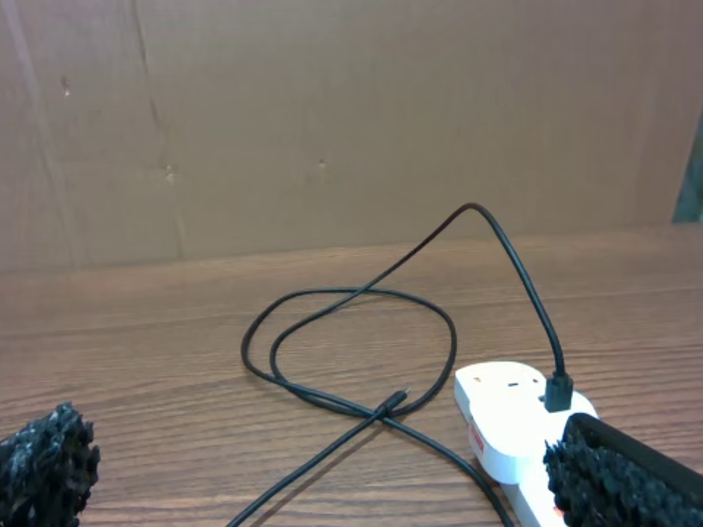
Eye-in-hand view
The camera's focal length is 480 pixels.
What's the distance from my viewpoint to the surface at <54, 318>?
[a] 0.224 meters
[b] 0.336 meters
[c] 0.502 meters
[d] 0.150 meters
[c]

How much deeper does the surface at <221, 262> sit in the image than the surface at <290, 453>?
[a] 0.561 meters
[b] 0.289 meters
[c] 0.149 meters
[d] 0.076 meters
[b]

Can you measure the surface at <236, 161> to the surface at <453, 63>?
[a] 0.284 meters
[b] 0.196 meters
[a]

